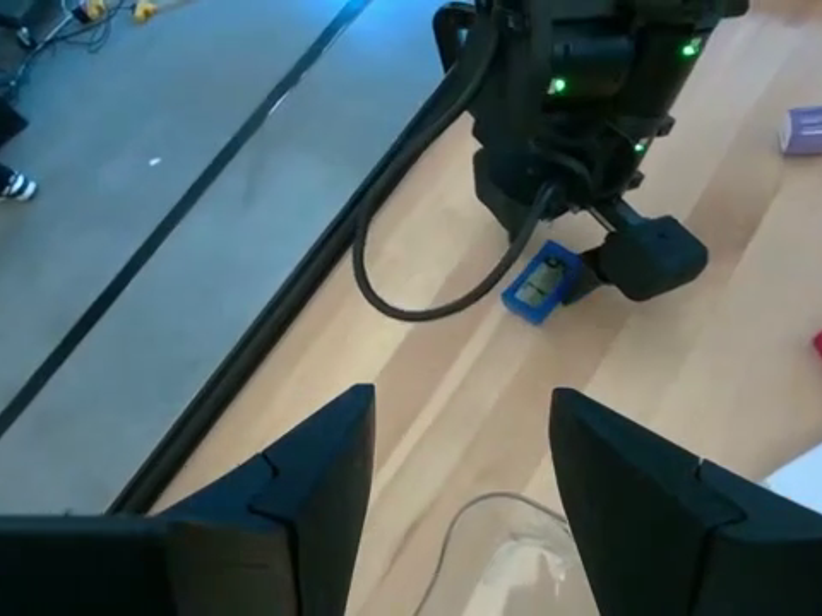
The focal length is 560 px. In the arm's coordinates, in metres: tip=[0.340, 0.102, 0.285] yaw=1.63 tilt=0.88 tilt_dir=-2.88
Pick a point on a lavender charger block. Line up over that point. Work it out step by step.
Lavender charger block: at (817, 127)
Going straight down, the gripper lands at: (535, 557)
Error right in the picture ≈ 0.240 m
Error up in the picture ≈ 0.283 m
Picture right, in the arm's axes = (cos(yaw), sin(yaw)) = (cos(1.63), sin(1.63)) = (-0.059, 0.998)
Picture up, in the arm's axes = (-sin(yaw), cos(yaw)) = (-0.998, -0.059)
Move = error right · picture right + error up · picture up = 0.240 · (-0.059, 0.998) + 0.283 · (-0.998, -0.059) = (-0.297, 0.223) m
New position = tip + move = (0.340, 0.102) + (-0.297, 0.223) = (0.043, 0.325) m
Length of the move = √((-0.297)² + 0.223²) = 0.371 m
Already lined up (within 0.02 m)? 0.371 ≥ 0.02, so no
